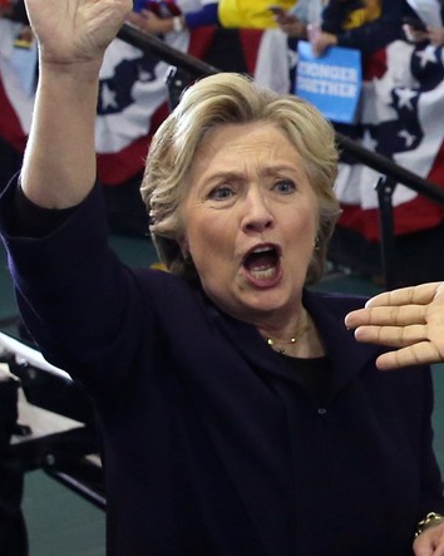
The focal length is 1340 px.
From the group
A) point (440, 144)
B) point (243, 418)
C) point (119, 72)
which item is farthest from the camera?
point (119, 72)

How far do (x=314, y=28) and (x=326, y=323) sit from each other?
4.80 m

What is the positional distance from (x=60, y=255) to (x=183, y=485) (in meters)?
0.37

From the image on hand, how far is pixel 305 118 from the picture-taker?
1.93m

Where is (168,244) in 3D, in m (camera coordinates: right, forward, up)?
(-0.08, 1.96, 0.05)

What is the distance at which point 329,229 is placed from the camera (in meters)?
2.03

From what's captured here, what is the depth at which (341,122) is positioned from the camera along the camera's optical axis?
6.49 m

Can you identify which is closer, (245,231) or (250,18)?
(245,231)

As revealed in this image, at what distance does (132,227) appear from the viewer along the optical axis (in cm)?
798

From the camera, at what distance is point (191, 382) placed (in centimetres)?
178

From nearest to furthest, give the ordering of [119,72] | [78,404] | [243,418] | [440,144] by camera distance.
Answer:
[243,418]
[78,404]
[440,144]
[119,72]

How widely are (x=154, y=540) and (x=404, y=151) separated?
470 cm

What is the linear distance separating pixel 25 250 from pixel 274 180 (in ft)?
1.44

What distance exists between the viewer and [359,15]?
6.40 meters

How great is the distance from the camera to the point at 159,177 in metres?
1.92

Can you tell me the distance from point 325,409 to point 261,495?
15 centimetres

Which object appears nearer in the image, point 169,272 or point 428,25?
point 169,272

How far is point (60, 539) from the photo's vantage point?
13.4 feet

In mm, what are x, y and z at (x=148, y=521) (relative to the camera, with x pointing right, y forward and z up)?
(-97, 1764, -321)

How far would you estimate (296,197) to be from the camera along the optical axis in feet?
6.25

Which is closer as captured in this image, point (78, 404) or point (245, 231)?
point (245, 231)

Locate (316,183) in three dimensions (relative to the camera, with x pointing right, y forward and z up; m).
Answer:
(0.14, 1.95, 0.14)

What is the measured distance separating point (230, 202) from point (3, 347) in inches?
65.5
